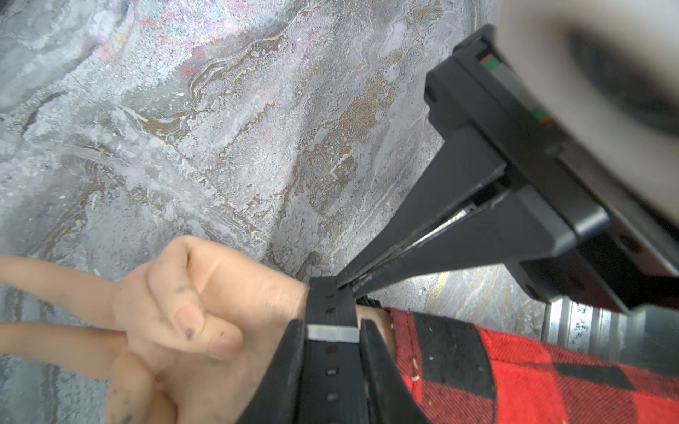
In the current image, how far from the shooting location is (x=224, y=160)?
0.18 meters

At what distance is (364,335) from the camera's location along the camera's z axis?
0.08 metres

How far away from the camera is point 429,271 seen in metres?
0.09

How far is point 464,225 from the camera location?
87 millimetres

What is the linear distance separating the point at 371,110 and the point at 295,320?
160mm

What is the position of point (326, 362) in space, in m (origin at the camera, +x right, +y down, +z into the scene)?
(-0.002, 0.048, 0.076)

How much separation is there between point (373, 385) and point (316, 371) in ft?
0.06

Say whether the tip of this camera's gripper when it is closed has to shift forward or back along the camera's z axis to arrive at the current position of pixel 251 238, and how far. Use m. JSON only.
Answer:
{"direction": "forward", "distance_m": 0.077}

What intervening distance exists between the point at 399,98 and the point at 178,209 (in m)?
0.19

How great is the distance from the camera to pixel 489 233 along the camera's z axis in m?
0.08

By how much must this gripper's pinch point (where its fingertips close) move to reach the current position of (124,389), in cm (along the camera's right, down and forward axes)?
(-8.7, 2.3, 0.3)

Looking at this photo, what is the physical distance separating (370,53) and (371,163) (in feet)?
0.29

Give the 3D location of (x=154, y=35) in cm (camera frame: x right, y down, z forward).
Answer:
(-13.5, -11.7, 17.8)

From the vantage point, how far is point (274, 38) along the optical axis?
19.0cm

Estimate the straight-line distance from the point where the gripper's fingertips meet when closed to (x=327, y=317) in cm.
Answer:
1.0

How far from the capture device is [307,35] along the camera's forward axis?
0.19 meters

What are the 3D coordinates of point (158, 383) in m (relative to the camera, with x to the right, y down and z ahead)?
(-0.081, 0.079, 0.109)

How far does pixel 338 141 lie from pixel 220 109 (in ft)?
0.30

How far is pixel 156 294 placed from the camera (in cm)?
11.4

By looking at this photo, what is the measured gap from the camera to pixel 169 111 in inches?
6.84

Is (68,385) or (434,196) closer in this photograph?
(434,196)

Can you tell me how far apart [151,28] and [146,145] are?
0.278 feet

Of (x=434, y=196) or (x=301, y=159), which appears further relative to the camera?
(x=301, y=159)

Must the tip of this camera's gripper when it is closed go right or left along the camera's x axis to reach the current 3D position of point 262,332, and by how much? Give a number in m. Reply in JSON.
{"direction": "left", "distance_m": 0.034}

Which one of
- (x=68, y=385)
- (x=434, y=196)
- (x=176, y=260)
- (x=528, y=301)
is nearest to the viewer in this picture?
(x=434, y=196)

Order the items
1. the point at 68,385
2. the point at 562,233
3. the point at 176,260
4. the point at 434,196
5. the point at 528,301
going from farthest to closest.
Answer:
the point at 528,301
the point at 68,385
the point at 176,260
the point at 434,196
the point at 562,233

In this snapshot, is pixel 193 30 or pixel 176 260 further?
pixel 193 30
